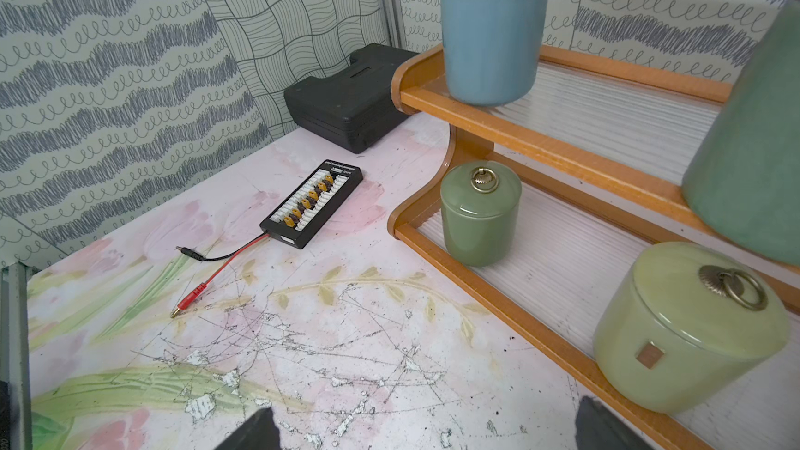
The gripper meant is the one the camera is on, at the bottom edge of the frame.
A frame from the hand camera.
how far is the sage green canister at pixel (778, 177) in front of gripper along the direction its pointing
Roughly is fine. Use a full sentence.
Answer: The forward distance from the fingertips along the gripper's axis to the sage green canister at pixel (778, 177) is 2 inches.
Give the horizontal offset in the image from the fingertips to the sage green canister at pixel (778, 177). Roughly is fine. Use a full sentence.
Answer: The off-center distance of the sage green canister at pixel (778, 177) from the gripper centerline is 5 inches to the right.
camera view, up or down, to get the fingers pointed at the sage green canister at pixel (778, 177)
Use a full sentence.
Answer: To point straight at the sage green canister at pixel (778, 177), the robot's hand shifts in its camera picture up.
